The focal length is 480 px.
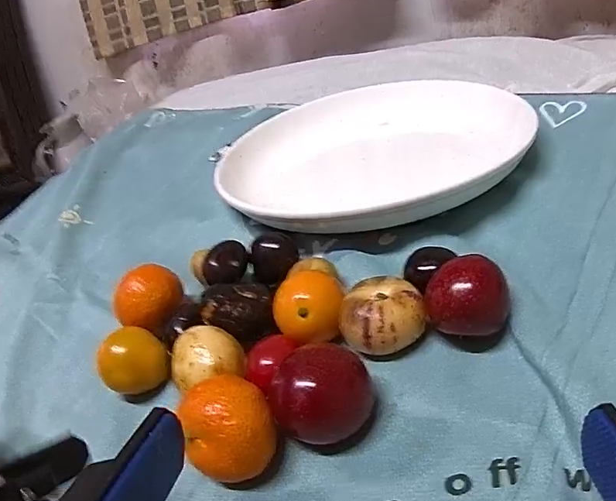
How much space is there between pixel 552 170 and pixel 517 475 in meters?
0.228

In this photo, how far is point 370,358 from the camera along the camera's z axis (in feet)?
0.718

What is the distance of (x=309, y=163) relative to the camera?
420mm

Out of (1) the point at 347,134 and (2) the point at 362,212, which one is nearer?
(2) the point at 362,212

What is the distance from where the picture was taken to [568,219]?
0.820ft

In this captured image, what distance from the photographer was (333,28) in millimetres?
1151

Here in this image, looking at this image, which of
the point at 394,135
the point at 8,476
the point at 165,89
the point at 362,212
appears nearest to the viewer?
the point at 8,476

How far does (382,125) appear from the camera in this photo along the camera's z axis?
448 millimetres

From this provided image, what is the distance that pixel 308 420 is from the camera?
0.575 ft

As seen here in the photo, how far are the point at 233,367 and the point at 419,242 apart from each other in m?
0.136

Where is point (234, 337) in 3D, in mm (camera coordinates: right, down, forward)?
(-38, 43, 237)

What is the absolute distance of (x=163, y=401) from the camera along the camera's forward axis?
23.7cm

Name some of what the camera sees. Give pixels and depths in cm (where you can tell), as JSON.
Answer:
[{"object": "pale potato-like fruit", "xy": [207, 356], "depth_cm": 21.3}, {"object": "yellow-orange fruit", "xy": [134, 360], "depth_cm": 23.6}, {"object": "white oval plate", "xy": [494, 157]}]

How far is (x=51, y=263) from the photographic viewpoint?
0.384 meters

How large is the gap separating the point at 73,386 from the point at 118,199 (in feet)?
0.870

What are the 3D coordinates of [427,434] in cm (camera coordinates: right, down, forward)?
(4.6, 7.3, 17.5)

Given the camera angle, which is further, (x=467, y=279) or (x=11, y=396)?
(x=11, y=396)

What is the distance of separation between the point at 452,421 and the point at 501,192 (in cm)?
18.2
